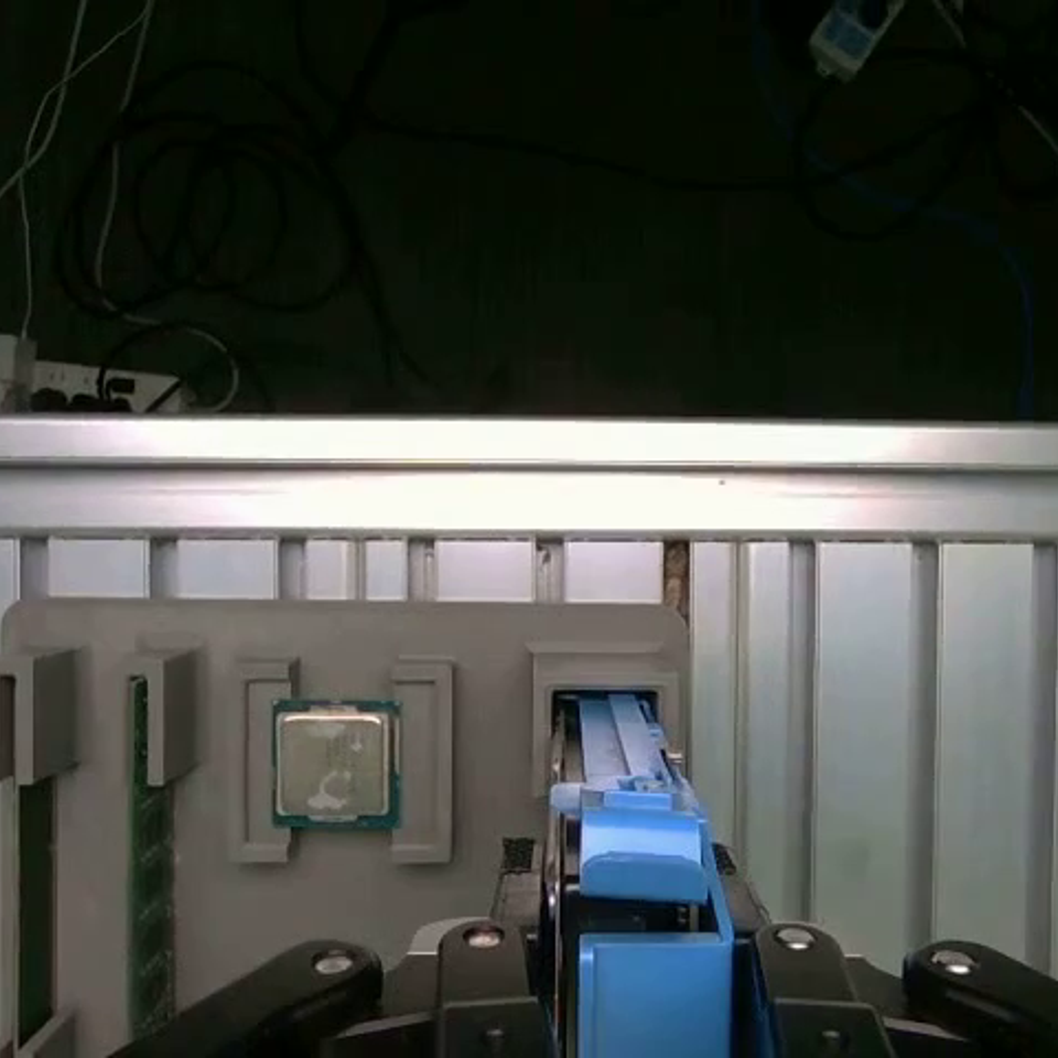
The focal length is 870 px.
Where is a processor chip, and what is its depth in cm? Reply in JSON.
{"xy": [338, 781], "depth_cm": 25.1}
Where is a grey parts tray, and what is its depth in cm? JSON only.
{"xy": [470, 671], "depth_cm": 26.3}
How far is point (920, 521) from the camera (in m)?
0.278
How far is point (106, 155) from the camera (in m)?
1.081
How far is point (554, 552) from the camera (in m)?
0.274
